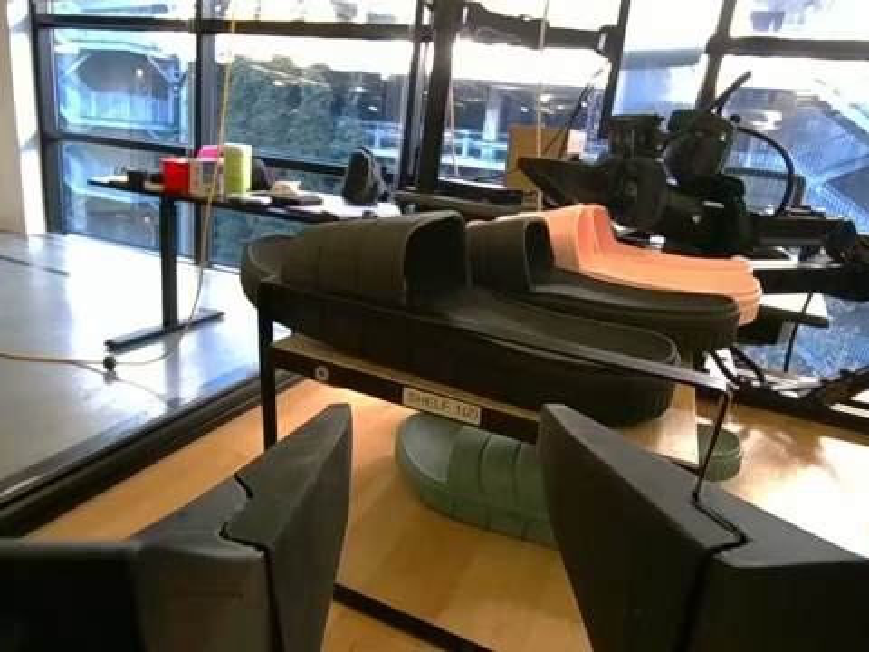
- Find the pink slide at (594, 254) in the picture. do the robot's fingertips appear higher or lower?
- lower
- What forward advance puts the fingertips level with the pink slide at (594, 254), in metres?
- around 0.329 metres
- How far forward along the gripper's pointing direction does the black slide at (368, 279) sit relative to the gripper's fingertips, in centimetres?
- around 16.3 centimetres
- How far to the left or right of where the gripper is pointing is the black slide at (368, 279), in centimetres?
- 2.4 centimetres to the left
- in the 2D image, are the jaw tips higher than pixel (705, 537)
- yes
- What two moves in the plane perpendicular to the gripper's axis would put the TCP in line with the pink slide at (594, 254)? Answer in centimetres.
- 13.4 centimetres to the right; 3.7 centimetres down
